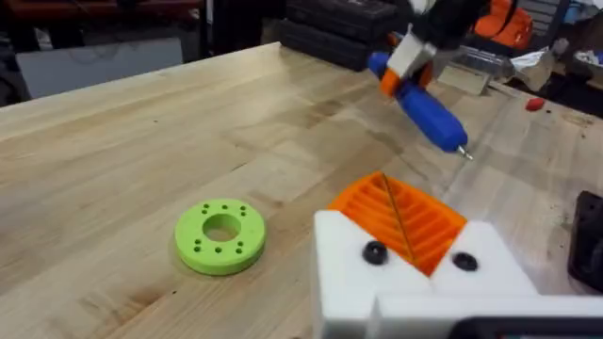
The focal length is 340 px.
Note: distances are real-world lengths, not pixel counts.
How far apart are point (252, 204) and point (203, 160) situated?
0.10 meters

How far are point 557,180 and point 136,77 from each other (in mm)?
729

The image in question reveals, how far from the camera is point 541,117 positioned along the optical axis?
73.1 centimetres

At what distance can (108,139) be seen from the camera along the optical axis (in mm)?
463

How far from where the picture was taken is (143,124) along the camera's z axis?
0.50 metres

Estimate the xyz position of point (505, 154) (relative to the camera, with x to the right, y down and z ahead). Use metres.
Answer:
(0.350, -0.030, 0.580)

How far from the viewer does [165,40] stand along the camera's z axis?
1.50m

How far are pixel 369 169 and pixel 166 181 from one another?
0.27 meters

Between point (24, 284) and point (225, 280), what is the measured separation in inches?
6.51

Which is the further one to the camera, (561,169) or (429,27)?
(561,169)

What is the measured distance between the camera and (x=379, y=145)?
54.9 cm

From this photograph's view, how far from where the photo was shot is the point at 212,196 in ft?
1.33

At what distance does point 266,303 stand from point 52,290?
7.08 inches

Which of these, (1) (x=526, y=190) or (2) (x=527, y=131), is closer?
(1) (x=526, y=190)

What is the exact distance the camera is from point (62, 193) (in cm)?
37.5

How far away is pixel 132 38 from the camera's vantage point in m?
1.45

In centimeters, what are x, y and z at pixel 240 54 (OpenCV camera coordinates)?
(-13.3, -27.2, 78.4)

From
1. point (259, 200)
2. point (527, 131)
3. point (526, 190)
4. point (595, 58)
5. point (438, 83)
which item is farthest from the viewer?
point (595, 58)

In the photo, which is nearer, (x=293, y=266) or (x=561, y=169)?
(x=293, y=266)

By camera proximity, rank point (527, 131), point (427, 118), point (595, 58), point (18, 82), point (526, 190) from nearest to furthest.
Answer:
point (427, 118) → point (526, 190) → point (527, 131) → point (595, 58) → point (18, 82)

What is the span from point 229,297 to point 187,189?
15.3 centimetres

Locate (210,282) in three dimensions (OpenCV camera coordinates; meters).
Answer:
(-0.081, 0.101, 0.314)

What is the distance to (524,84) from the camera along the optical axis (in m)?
1.51
